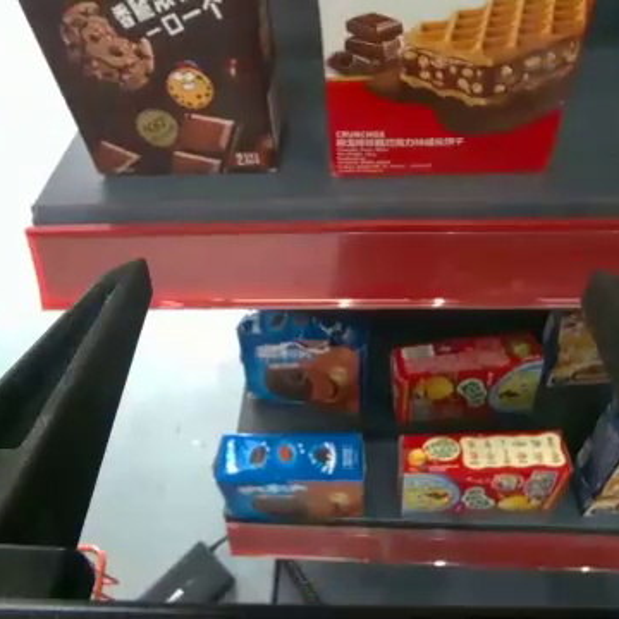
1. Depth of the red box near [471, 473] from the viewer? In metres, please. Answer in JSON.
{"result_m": 0.499}
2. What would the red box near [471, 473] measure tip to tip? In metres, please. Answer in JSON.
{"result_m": 0.146}
